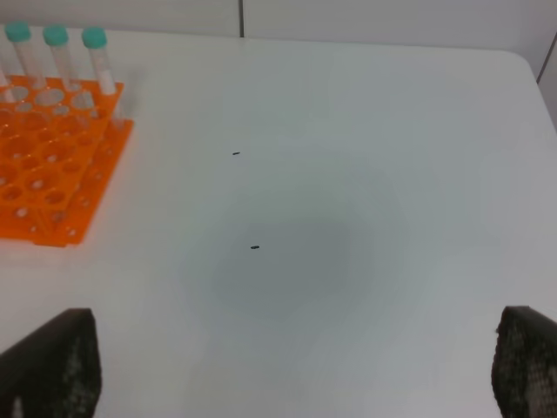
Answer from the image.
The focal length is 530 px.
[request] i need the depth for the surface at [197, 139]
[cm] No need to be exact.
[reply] Around 57cm
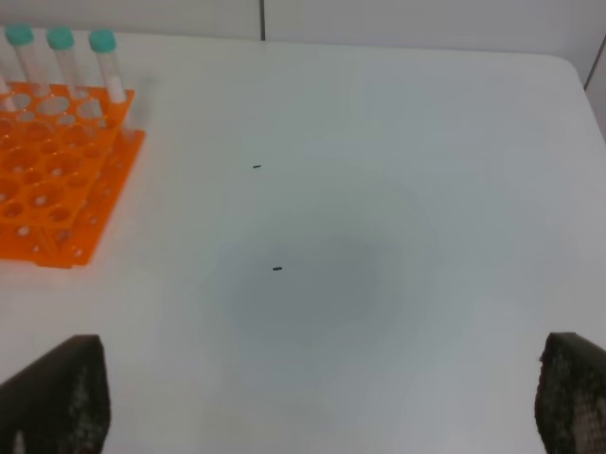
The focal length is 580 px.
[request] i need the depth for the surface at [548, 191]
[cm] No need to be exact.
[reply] Around 54cm
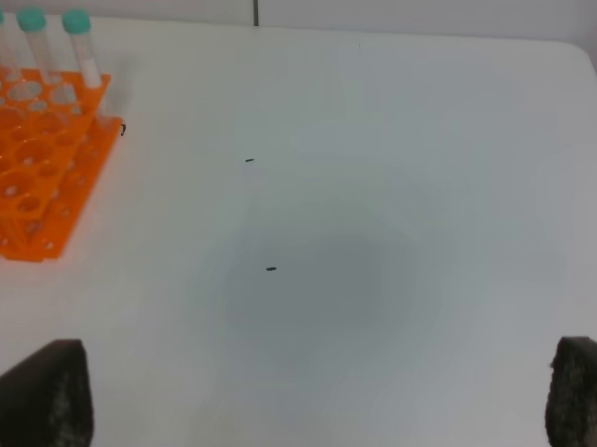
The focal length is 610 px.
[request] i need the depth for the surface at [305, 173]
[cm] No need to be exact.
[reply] Around 55cm
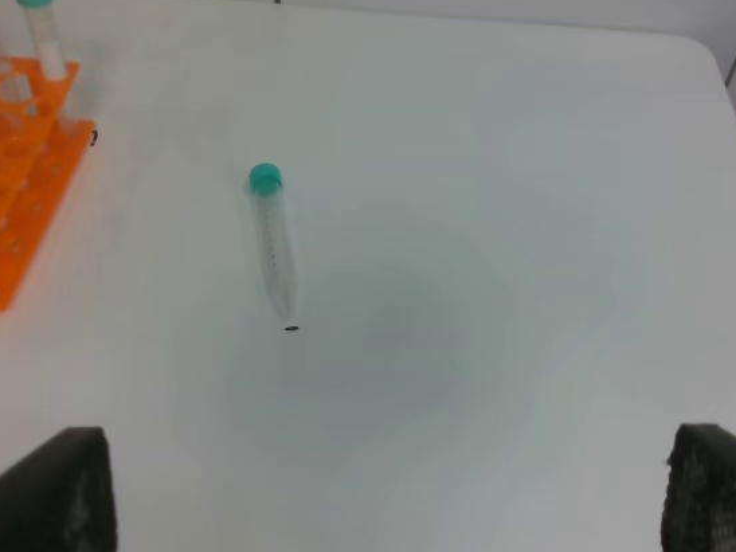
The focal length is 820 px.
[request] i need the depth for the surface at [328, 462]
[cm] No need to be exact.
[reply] Around 42cm
